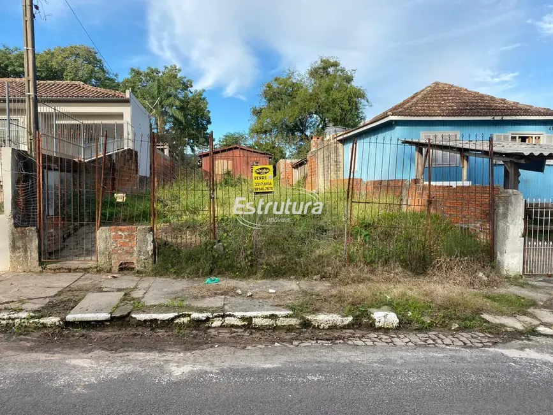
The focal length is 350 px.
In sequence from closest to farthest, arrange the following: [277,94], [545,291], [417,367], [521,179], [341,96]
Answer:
1. [417,367]
2. [545,291]
3. [521,179]
4. [341,96]
5. [277,94]

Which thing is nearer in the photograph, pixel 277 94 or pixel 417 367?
pixel 417 367

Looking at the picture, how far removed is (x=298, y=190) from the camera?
7562 millimetres

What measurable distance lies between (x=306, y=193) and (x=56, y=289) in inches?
189

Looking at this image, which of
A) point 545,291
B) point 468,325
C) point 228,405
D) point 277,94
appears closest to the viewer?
point 228,405

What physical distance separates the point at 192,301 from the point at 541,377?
3975mm

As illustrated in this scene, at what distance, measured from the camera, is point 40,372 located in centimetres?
317

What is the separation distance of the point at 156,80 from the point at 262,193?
85.8ft

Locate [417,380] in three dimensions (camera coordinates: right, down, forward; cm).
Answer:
(124, 152, 308)

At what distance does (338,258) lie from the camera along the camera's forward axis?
20.7ft

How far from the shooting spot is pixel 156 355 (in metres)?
3.59

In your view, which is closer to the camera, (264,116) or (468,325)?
(468,325)

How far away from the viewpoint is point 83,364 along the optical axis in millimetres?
3367

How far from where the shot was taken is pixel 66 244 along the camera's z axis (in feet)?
22.9

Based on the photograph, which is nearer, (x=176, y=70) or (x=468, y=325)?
(x=468, y=325)

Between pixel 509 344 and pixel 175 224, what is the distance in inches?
221

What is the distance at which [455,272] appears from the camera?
235 inches

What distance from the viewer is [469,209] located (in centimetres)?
675

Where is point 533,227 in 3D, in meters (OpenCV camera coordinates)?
(4.73, 0.37, 6.45)

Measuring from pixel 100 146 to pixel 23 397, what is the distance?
36.1 ft

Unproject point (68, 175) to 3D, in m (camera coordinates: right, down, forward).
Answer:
(-4.54, -0.69, 7.66)

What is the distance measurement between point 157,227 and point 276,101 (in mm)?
26088

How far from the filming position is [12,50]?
86.3 feet
